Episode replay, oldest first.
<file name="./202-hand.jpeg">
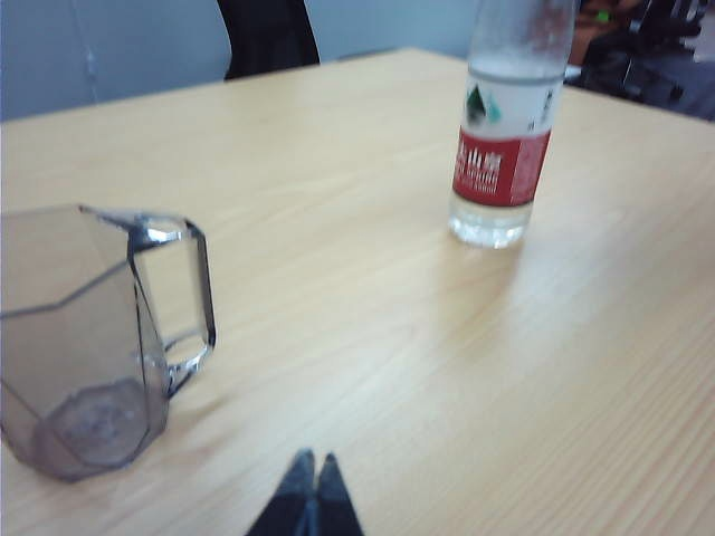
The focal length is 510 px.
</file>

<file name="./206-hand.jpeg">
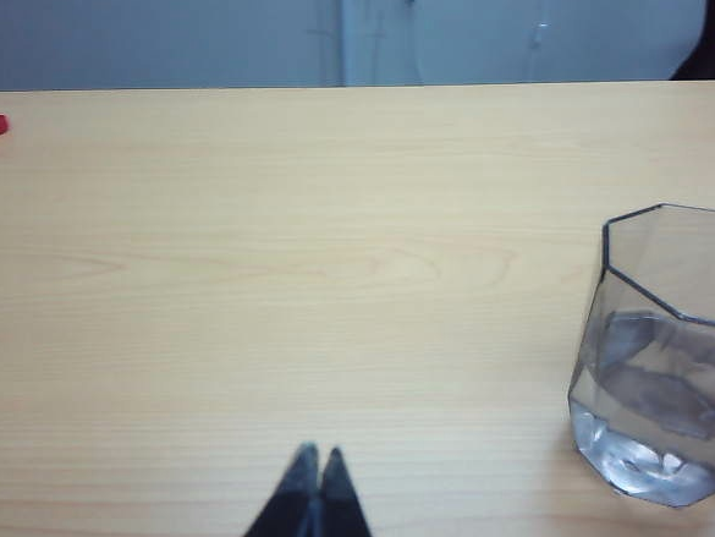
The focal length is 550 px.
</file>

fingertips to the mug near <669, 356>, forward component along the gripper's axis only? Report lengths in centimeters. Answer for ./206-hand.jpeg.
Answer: 8.1
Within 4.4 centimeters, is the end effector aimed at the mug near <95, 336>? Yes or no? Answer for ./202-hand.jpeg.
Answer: No
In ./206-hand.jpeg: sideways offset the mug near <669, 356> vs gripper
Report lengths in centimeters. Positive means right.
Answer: 10.6
